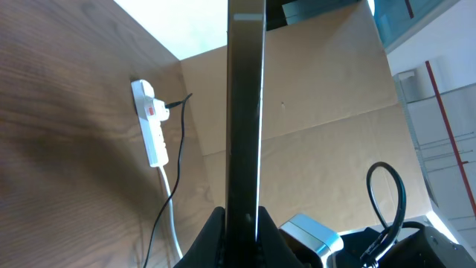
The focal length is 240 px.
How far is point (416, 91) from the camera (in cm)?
265.9
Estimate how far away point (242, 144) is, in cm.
6.9
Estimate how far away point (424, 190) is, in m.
0.837
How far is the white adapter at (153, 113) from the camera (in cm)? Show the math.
Actual size: about 20.3 cm
Edges: (145, 80), (165, 164)
Apparent size = sqrt((165 - 145)^2 + (164 - 80)^2) = 86 px
Depth = focal length * actual size / apparent size = 240 * 20.3 / 86 = 56.7 cm
